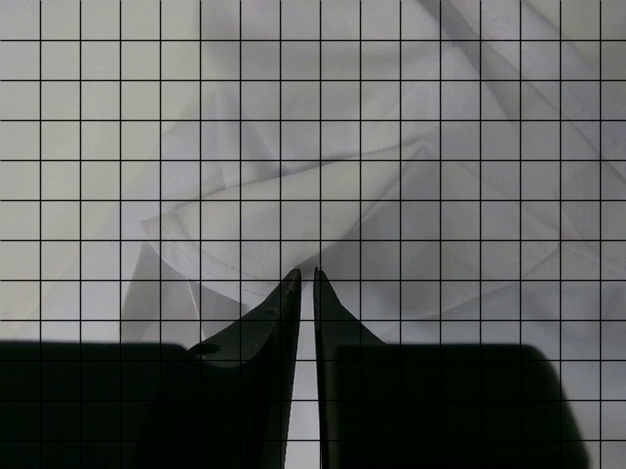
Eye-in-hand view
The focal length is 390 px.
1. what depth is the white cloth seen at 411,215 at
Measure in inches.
5.2 in.
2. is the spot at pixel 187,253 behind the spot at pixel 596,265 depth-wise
Yes.
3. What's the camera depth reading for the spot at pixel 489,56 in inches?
4.8 in.
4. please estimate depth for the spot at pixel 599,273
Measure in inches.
4.7 in.
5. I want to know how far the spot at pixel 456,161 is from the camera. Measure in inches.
4.9 in.
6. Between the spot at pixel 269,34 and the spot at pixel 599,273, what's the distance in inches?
5.3 in.
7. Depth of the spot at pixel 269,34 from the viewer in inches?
5.3 in.
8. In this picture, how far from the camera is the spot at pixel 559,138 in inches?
4.7 in.
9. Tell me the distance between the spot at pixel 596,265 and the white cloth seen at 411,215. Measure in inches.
2.3 in.
